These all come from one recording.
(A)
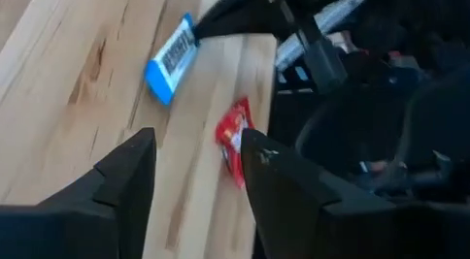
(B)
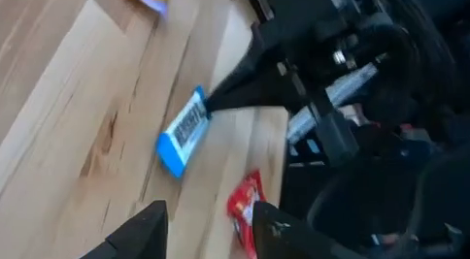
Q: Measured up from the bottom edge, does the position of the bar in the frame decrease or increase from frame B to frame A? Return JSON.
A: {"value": "increase"}
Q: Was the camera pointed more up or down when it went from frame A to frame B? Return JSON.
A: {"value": "up"}
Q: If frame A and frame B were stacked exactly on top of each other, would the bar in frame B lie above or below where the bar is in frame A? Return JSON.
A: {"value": "below"}
